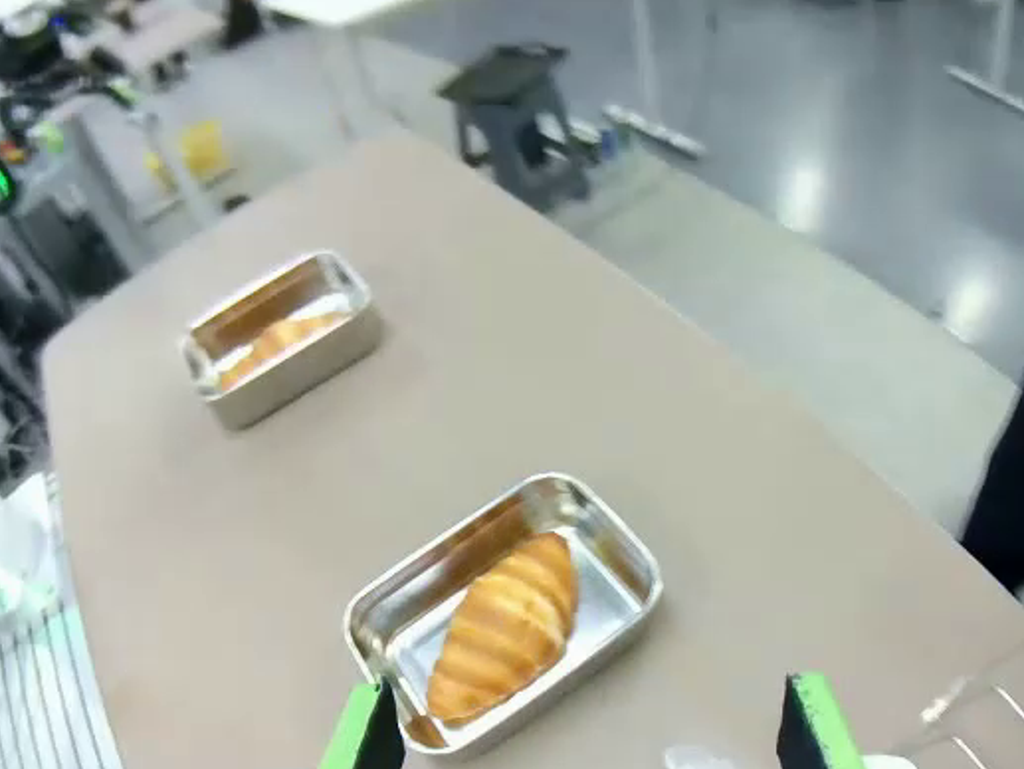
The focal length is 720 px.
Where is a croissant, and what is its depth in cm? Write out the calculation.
Location: (510, 631)
Edge pixels: (427, 689), (575, 575)
Span in the image = √((575 - 427)² + (689 - 575)²) = 187 px
Physical span ≈ 11.2 cm
Depth = focal length · physical span / span in the image = 720 · 11.2 / 187 = 43.1 cm
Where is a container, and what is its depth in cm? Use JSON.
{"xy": [401, 617], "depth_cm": 47.5}
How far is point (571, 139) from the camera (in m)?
1.945
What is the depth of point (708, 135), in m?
2.208
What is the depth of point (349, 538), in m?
0.567
